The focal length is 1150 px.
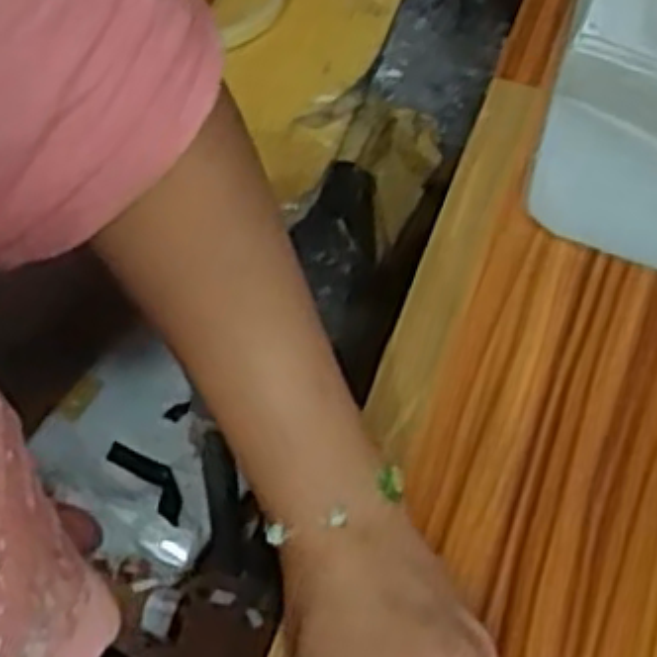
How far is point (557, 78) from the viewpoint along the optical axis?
2.064 feet

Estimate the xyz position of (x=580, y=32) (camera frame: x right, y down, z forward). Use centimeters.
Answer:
(14.1, -16.5, 63.3)

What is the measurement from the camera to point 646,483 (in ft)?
1.735

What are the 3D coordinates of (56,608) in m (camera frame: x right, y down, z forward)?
(-0.056, 0.057, 0.243)

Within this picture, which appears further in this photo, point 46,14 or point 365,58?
point 365,58

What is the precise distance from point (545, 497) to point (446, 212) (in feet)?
0.488

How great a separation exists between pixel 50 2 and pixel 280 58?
13.50 inches

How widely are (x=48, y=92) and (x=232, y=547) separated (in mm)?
1117

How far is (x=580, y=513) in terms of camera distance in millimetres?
521

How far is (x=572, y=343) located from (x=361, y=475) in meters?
0.152

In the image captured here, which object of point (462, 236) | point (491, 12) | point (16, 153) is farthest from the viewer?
point (491, 12)

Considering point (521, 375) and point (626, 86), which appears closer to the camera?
point (521, 375)

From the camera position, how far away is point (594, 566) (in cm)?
51.2

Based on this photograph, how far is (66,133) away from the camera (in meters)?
0.336

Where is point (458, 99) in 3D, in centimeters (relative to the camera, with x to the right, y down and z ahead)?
(8.7, -15.4, 76.5)

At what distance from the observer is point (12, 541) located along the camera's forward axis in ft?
0.724

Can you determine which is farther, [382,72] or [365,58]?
[382,72]

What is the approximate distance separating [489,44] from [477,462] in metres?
0.383

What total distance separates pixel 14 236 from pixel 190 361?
3.46 inches

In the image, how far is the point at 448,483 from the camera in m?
0.527

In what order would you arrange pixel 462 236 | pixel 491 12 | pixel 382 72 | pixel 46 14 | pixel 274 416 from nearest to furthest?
pixel 46 14
pixel 274 416
pixel 462 236
pixel 382 72
pixel 491 12

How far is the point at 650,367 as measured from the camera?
1.807 feet

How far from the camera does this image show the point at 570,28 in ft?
2.121
